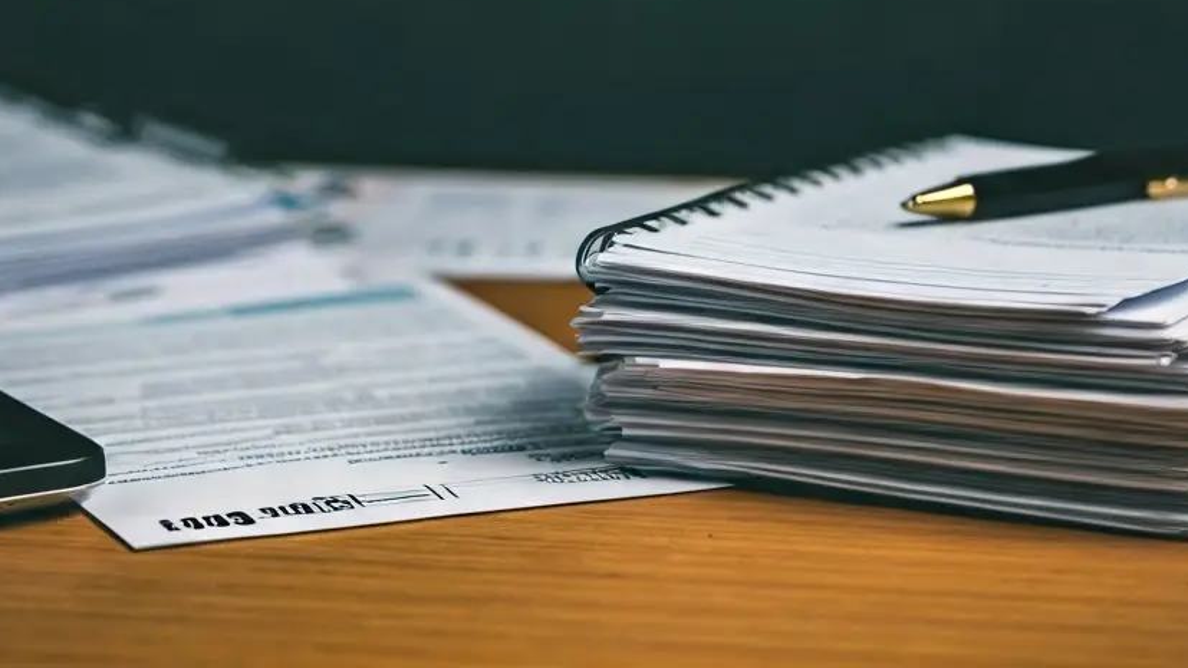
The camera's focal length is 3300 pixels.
[INFO] the spot at pixel [257, 201] depth estimate: 51.8 inches
[INFO] the printed document at [302, 407] depth from viewpoint: 43.1 inches
[INFO] real distance the printed document at [302, 407] to the pen at [1102, 181]: 10.9 inches
[INFO] measured depth of the spiral binding coil: 42.9 inches
[INFO] the pen depth (from camera): 43.2 inches
